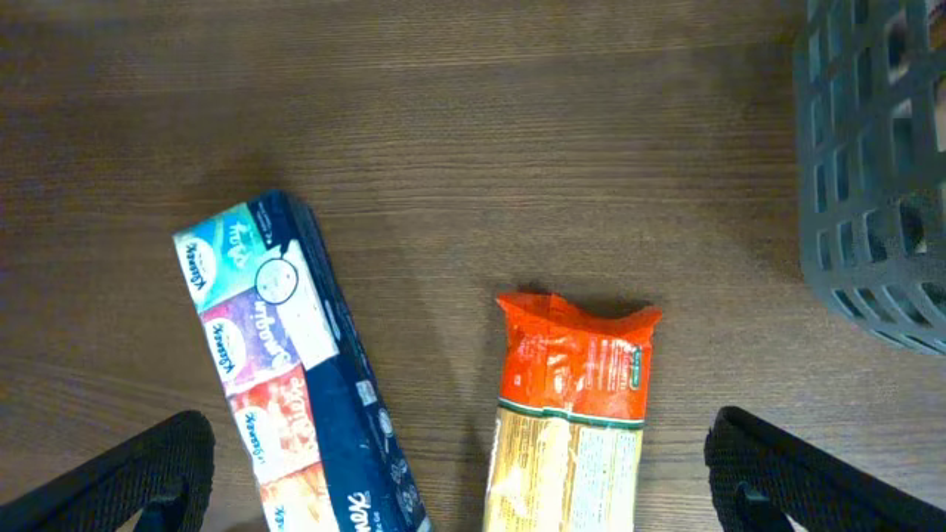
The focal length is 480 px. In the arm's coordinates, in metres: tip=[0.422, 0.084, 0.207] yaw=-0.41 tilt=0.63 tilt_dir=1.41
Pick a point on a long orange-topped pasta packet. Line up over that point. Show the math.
Long orange-topped pasta packet: pixel (577, 374)
Where the gripper would land: (529, 373)
Offset right in the picture: about 0.026 m
Offset up in the picture: about -0.001 m
Picture right, in the arm's axes = (cos(yaw), sin(yaw)) = (cos(-0.41), sin(-0.41)) = (0.917, -0.399)
Picture up, in the arm's axes = (-sin(yaw), cos(yaw)) = (0.399, 0.917)
Move = offset right * picture right + offset up * picture up = 0.026 * (0.917, -0.399) + (-0.001) * (0.399, 0.917) = (0.023, -0.011) m
Goal = tip + move = (0.422, 0.084) + (0.023, -0.011) = (0.445, 0.073) m
Length of the move = sqrt(0.023^2 + (-0.011)^2) = 0.025 m
Lined up to begin with (within 0.02 m)? 0.025 >= 0.02, so no
